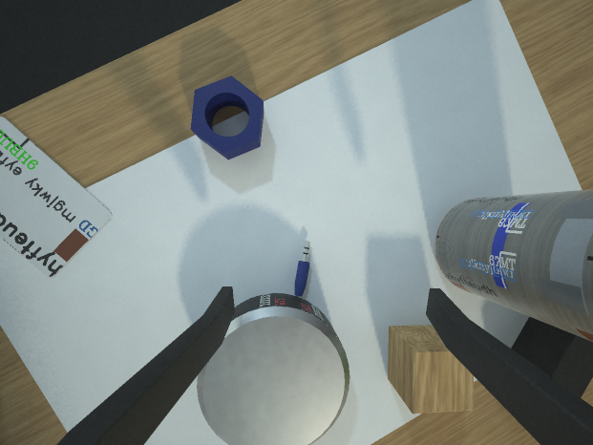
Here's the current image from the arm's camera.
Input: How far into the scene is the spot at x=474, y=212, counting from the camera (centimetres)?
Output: approx. 16.9 cm
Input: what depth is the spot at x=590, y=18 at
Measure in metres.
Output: approx. 0.204 m
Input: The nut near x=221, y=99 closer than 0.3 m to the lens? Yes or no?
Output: yes
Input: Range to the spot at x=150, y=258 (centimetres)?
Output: approx. 18.2 cm
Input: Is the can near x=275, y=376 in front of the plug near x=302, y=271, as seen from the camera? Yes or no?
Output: yes
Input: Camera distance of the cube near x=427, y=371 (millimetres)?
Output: approx. 162 mm
